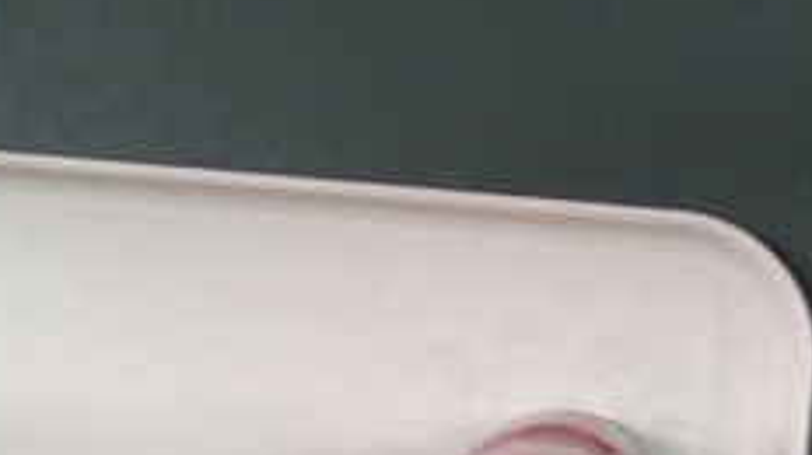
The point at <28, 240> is 0 centimeters above the table.
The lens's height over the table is 33 centimeters.
